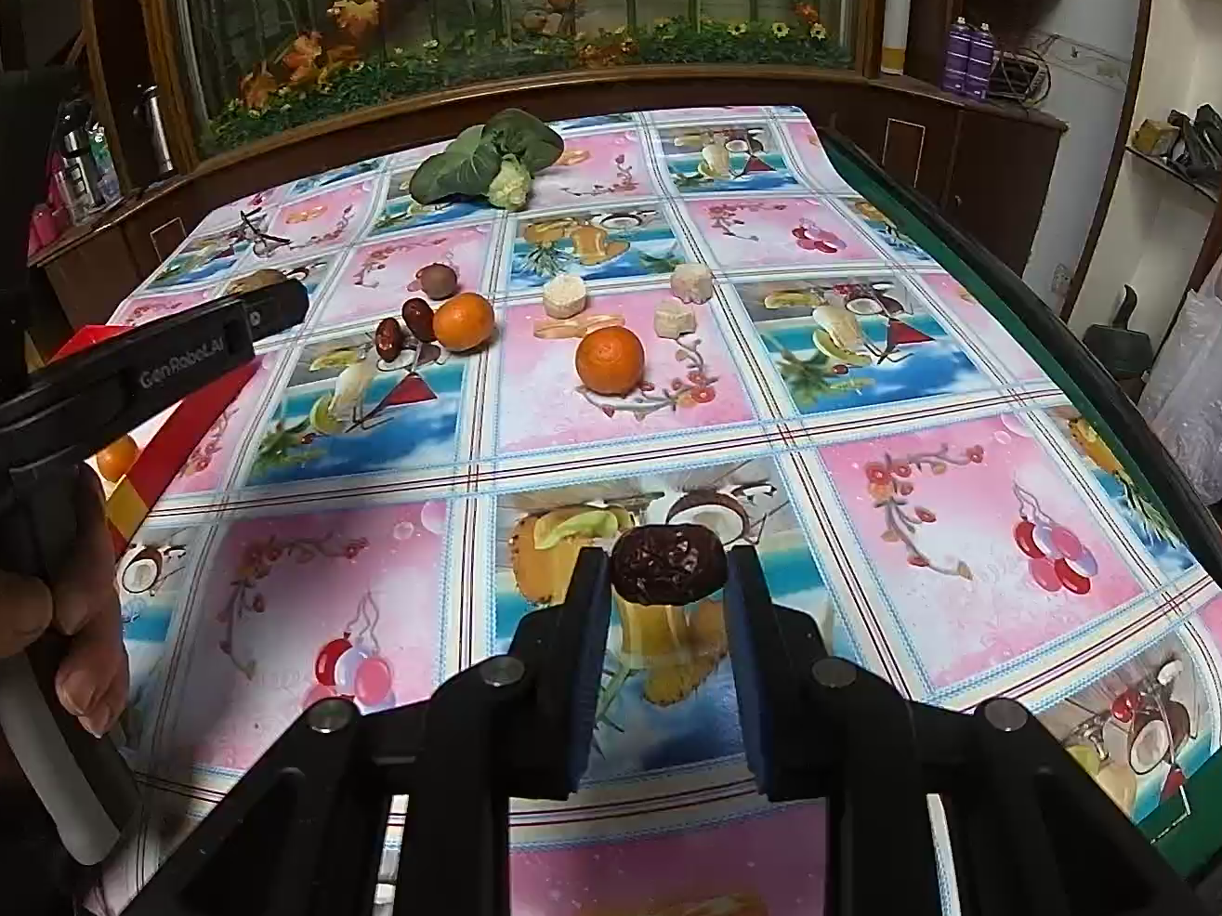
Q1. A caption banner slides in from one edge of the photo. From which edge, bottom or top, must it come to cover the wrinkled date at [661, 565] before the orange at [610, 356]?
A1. bottom

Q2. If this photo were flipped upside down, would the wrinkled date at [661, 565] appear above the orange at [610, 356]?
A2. yes

